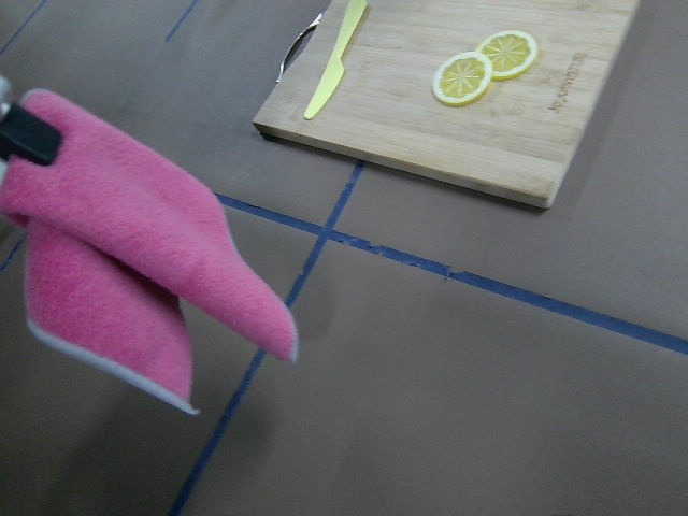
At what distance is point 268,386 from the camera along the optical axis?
426 millimetres

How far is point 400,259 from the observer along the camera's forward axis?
1.433 feet

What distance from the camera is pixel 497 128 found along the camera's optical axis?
446mm

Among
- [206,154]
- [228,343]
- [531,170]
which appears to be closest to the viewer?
[531,170]

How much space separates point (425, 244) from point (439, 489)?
0.19m

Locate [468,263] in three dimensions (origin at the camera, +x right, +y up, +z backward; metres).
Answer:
(0.102, -0.006, -0.413)

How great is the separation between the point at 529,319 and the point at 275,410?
8.52 inches

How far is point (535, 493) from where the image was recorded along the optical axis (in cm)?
32.6

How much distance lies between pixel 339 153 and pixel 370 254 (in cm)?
12.6

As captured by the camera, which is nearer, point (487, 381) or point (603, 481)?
point (603, 481)

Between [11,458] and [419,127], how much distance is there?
1.684 feet

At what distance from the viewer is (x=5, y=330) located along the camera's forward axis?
0.57 m

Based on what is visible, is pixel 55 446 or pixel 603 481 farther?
pixel 55 446

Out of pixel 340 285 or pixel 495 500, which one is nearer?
pixel 495 500

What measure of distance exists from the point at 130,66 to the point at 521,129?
576mm

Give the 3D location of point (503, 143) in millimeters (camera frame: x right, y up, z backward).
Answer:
(139, 99, -436)

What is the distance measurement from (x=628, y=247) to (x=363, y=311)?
0.21 meters

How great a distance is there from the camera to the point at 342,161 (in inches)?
20.03

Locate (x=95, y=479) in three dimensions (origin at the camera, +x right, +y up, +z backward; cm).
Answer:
(-22.4, -20.0, -44.3)

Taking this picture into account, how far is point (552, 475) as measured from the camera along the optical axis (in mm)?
328

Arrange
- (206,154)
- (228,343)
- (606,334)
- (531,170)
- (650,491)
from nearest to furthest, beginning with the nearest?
(650,491) → (606,334) → (531,170) → (228,343) → (206,154)

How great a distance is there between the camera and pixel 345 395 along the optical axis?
399 mm

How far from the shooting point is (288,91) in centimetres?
56.1
